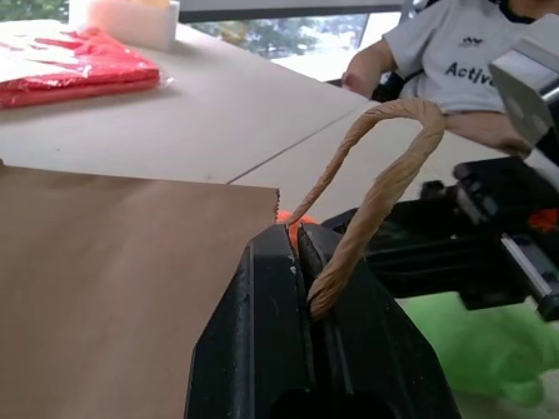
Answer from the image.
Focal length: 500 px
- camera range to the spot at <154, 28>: 68 centimetres.
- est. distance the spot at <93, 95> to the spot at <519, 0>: 86 centimetres.
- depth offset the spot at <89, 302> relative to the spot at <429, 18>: -96 centimetres.
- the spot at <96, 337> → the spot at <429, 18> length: 113 centimetres.
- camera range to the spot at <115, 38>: 67 centimetres.
